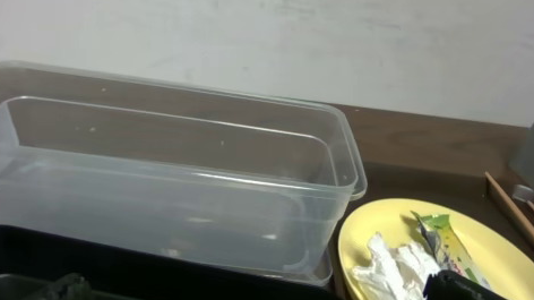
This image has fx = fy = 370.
To remove the white tissue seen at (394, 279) from the shot by discarding one half, right or left, which half goes? -> right
From the camera's view, to which side is the white tissue displaced from the gripper, right or left? -> right
